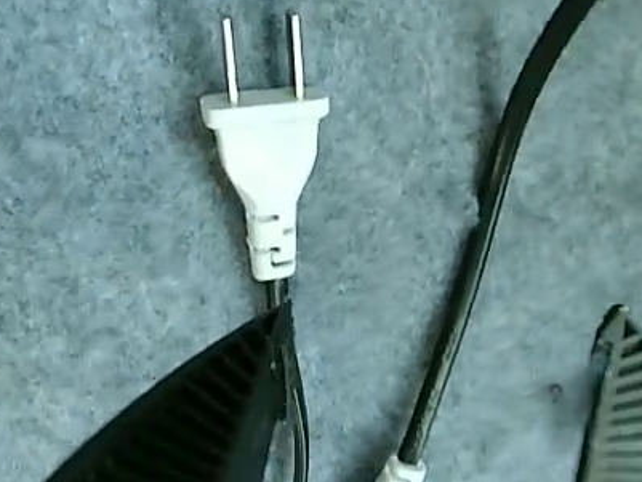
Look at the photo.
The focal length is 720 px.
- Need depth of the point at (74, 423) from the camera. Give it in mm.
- about 171 millimetres
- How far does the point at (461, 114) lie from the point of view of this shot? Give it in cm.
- about 14.7 centimetres
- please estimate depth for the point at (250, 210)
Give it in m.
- about 0.143 metres
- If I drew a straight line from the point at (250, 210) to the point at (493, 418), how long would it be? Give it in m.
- about 0.081 metres
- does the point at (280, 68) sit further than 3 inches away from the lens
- yes
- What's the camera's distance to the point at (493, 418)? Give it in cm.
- about 17.6 centimetres
